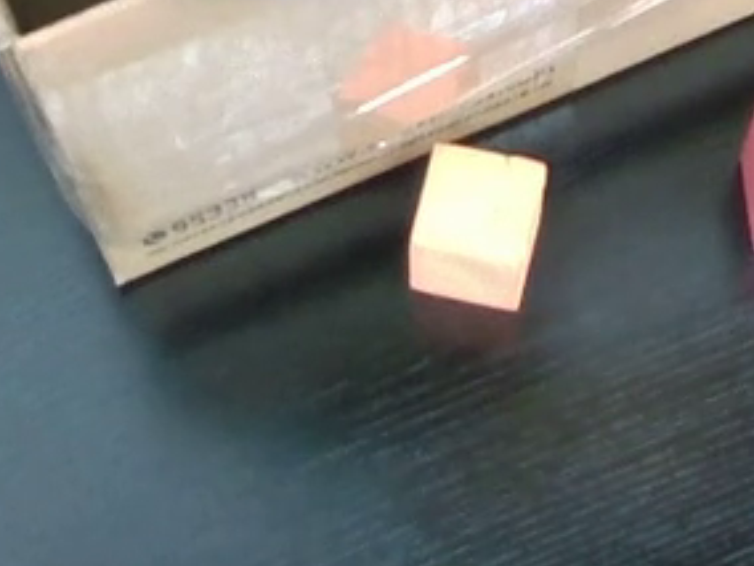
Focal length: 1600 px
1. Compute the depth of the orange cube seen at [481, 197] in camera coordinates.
50.2 cm.
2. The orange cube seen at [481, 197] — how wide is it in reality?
3.7 cm.
